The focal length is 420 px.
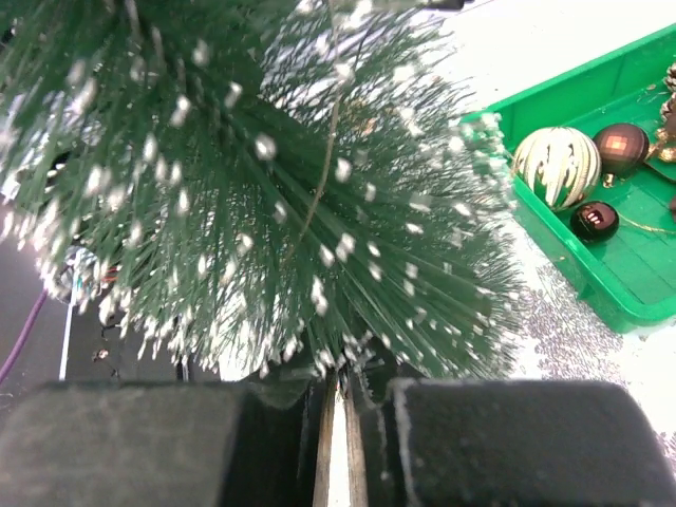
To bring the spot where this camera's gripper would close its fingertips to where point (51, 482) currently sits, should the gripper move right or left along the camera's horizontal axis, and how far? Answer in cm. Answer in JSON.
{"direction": "left", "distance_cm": 1.9}

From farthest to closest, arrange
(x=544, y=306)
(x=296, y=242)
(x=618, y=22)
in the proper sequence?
(x=618, y=22) → (x=544, y=306) → (x=296, y=242)

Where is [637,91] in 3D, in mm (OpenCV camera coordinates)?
(323, -182, 447)

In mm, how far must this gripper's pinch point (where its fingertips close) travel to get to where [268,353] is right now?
59

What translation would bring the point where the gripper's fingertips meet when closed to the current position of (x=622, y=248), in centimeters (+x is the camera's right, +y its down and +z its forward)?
(24.6, -2.7, 20.7)

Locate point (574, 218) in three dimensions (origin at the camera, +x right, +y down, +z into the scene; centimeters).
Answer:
(20.1, -3.5, 35.7)

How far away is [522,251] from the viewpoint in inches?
15.00

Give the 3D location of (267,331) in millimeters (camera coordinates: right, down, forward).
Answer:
(-18, 17, 99)

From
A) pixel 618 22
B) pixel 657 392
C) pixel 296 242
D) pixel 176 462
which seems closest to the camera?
pixel 176 462

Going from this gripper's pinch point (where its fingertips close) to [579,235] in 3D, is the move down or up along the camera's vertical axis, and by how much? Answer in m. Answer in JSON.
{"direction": "up", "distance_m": 0.039}

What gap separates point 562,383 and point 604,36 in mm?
648

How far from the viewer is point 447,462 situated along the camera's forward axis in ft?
0.107

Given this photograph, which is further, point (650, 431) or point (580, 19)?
point (580, 19)

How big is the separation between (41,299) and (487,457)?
58.8 cm

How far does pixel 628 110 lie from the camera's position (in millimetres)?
439

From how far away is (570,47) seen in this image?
1.714 ft

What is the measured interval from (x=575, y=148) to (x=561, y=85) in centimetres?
10.6

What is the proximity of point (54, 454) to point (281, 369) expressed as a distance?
56 mm

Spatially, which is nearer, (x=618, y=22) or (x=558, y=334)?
(x=558, y=334)

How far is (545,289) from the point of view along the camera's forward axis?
1.169 ft

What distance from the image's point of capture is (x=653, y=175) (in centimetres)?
38.8

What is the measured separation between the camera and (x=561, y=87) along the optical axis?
1.342ft

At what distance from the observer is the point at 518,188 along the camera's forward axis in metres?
0.349

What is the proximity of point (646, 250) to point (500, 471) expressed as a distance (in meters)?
0.407

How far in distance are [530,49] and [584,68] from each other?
0.520ft

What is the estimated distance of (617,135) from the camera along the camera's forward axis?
0.374 metres

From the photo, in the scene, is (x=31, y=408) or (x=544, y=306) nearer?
(x=31, y=408)
